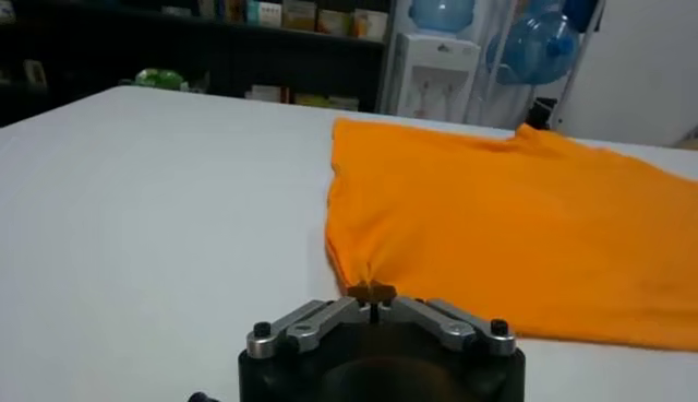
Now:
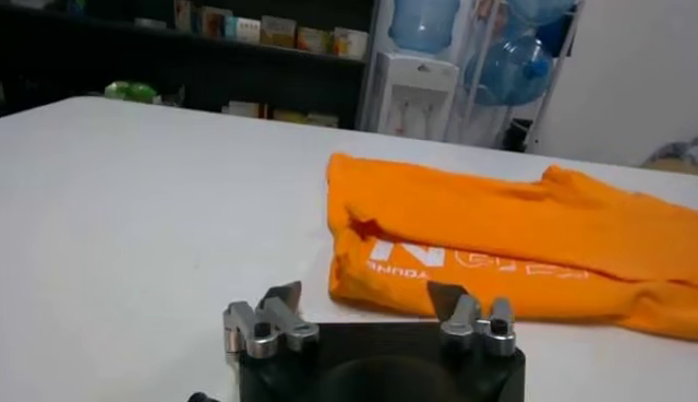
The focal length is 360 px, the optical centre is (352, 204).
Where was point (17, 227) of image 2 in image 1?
[84, 199]
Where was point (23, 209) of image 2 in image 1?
[86, 184]
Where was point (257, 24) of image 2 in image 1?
[278, 8]
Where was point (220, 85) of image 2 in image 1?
[244, 70]
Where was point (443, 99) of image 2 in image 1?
[463, 80]
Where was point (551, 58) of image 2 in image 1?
[577, 34]
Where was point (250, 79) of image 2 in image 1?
[272, 63]
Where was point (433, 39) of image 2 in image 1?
[454, 18]
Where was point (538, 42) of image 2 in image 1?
[564, 17]
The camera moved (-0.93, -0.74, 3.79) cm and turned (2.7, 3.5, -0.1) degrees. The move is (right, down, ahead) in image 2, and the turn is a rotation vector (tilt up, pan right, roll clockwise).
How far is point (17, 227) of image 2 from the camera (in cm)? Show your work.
Same point in image 1: (84, 199)
Lens distortion: small
Without the rotation = (84, 199) rotated by (-2.7, -3.5, 0.1) degrees = (48, 216)
Disparity in x = 48 - 17 = 31 px
Pixels from centre = 48 - 352 = -304 px
Depth = (focal length * move right - pixels from centre * move ahead) / disparity = (360 * (-0.93) - (-304) * 3.79) / 31 = (-334.8 - (-1152.16)) / 31 = 817.36 / 31 = 26.4 cm
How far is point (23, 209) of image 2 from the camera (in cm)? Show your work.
Same point in image 1: (86, 184)
Lens distortion: small
Without the rotation = (86, 184) rotated by (-2.7, -3.5, 0.1) degrees = (51, 200)
Disparity in x = 51 - 23 = 28 px
Pixels from centre = 51 - 352 = -301 px
Depth = (focal length * move right - pixels from centre * move ahead) / disparity = (360 * (-0.93) - (-301) * 3.79) / 28 = (-334.8 - (-1140.79)) / 28 = 805.99 / 28 = 28.8 cm
